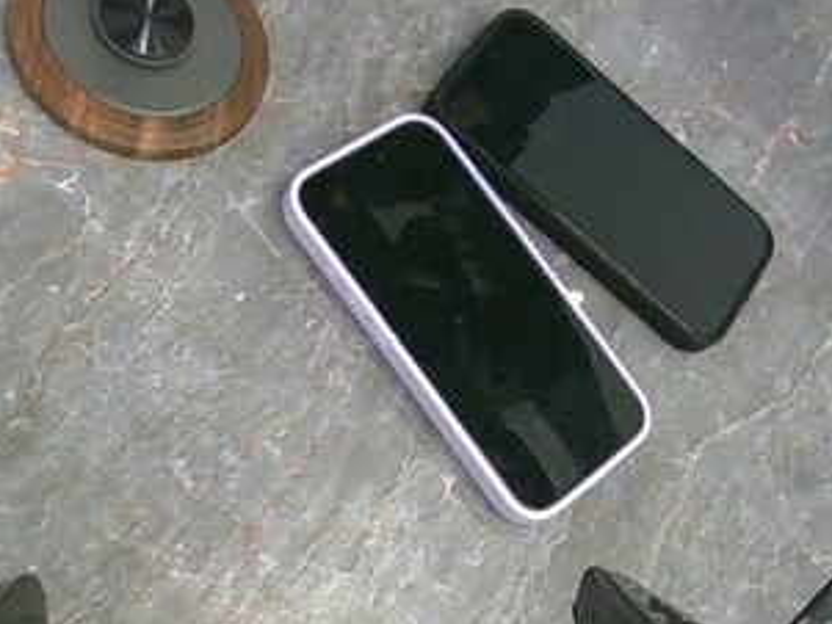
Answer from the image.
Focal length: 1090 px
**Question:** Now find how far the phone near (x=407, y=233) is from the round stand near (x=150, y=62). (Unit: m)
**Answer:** 0.107m

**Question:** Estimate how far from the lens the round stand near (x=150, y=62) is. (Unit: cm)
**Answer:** 37.3cm

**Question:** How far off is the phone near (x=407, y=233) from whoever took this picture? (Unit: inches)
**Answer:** 15.4in

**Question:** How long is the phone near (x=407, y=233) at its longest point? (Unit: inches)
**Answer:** 5.9in

